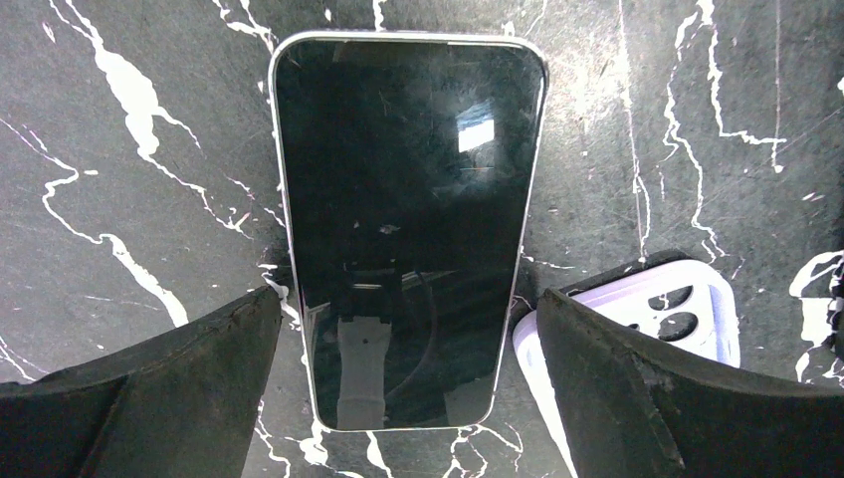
Can the hand, opened 3 centimeters, get around the phone? Write 1 for yes and 0 for no.
=> 0
Quick one: depth of the phone in cm?
=> 11.1 centimeters
